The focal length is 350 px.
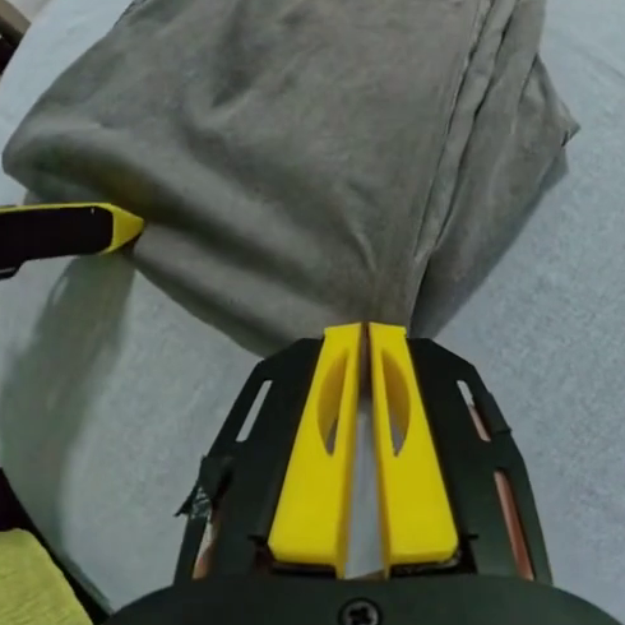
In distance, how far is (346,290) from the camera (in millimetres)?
247

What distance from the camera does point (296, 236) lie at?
27.0 centimetres

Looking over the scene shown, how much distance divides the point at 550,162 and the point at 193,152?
30.2 cm

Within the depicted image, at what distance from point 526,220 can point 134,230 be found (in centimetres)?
33.9

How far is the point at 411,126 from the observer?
245 mm

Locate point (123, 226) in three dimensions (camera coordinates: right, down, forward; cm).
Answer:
(-16.4, -7.5, 28.2)

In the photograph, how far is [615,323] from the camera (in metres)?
0.231

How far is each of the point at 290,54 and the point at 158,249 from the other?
0.220 m

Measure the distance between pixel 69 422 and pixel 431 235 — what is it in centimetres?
37.1

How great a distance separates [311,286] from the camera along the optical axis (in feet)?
0.852

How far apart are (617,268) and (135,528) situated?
1.691 ft

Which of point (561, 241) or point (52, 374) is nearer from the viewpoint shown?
point (561, 241)

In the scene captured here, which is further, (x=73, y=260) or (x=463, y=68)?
(x=73, y=260)

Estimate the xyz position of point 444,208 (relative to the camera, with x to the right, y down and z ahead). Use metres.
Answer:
(0.091, -0.075, 0.232)

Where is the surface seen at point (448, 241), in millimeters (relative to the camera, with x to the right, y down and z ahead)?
(93, -51, 231)

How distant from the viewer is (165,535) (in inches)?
11.13

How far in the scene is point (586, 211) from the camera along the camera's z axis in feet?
0.804

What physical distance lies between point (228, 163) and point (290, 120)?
0.064 m

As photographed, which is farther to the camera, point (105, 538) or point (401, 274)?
point (105, 538)

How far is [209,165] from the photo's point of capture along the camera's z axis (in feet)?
0.969

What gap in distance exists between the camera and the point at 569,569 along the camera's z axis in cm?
21.2
